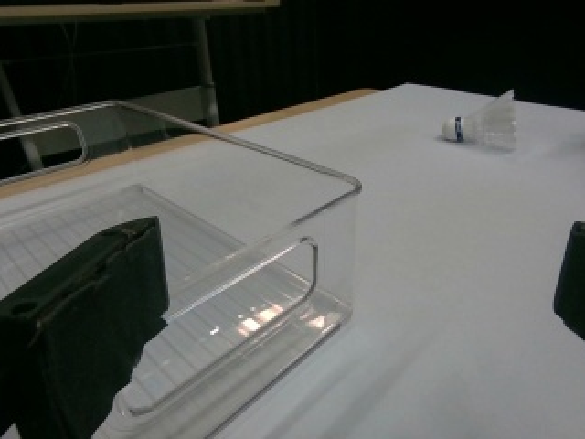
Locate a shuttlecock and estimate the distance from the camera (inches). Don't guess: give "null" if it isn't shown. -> column 483, row 125, 17 in
